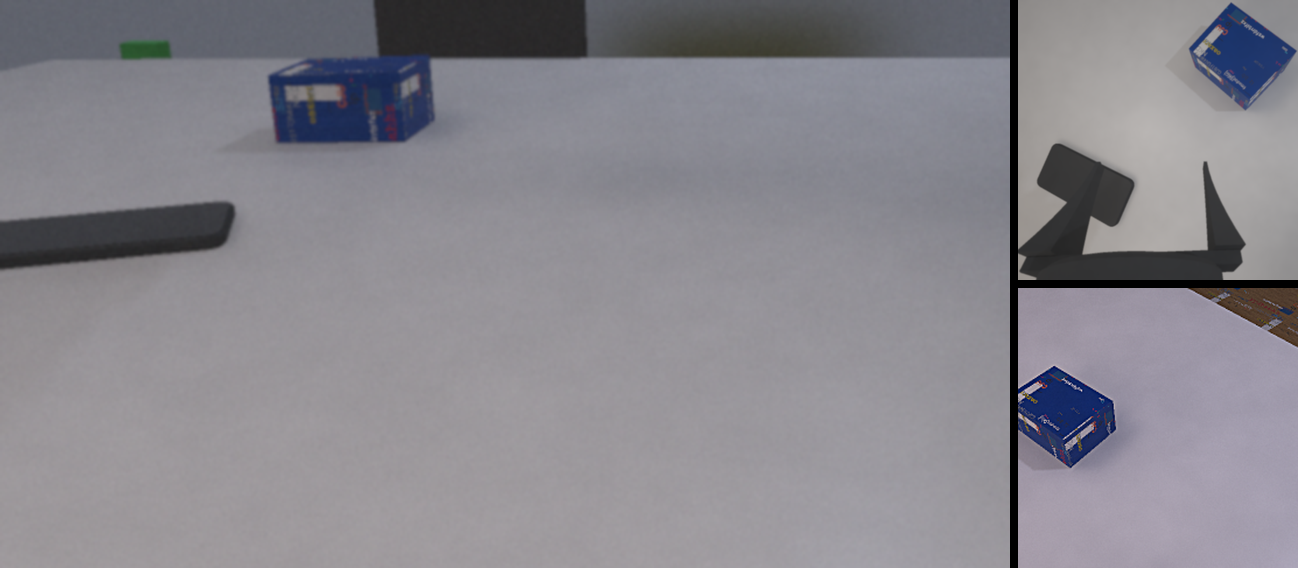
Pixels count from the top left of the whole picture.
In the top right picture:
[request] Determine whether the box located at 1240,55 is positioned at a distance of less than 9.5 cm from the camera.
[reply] no
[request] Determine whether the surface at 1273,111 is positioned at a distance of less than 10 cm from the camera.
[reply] no
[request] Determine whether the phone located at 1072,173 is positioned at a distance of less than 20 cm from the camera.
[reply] no
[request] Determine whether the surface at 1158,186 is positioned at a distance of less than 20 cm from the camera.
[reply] no
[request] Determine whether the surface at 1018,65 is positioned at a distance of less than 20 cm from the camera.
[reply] no
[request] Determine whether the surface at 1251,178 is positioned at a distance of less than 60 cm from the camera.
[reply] yes
